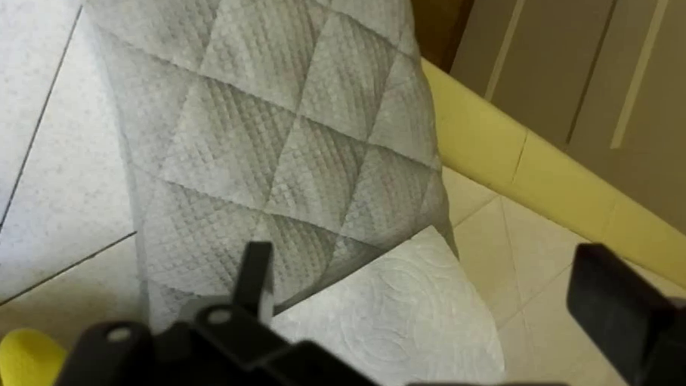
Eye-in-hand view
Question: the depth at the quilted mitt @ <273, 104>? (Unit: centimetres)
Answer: That's 24.3 centimetres.

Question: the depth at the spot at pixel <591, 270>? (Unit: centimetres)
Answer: That's 15.1 centimetres.

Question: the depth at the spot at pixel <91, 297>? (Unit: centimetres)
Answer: That's 25.3 centimetres.

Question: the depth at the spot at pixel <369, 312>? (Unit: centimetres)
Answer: That's 28.1 centimetres.

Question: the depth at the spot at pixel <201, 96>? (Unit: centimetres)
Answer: That's 22.5 centimetres.

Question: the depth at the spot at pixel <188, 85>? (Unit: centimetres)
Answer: That's 22.1 centimetres.

